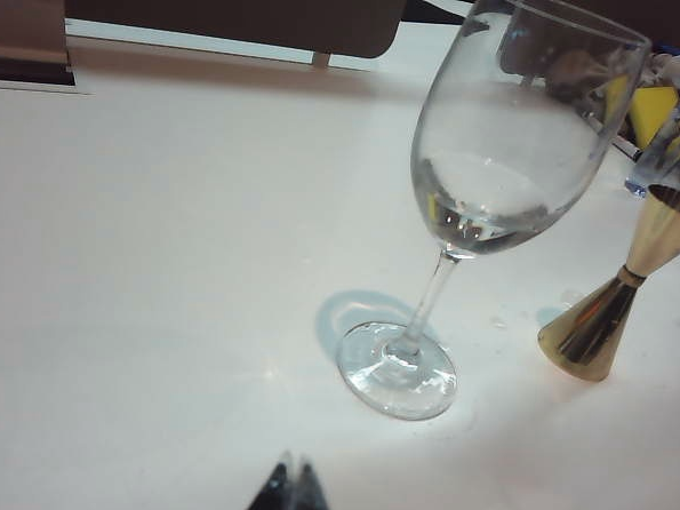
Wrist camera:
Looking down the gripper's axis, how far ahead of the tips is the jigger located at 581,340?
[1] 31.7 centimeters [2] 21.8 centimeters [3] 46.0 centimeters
2
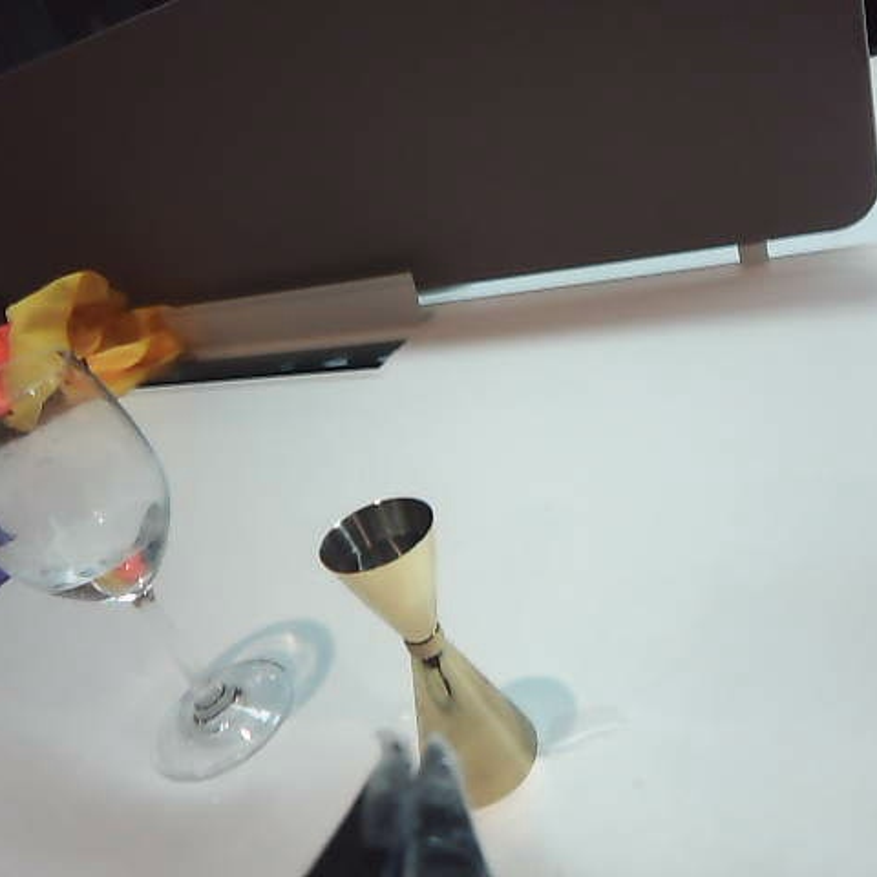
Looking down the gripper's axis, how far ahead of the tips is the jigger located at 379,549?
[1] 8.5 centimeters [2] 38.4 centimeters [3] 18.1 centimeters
3
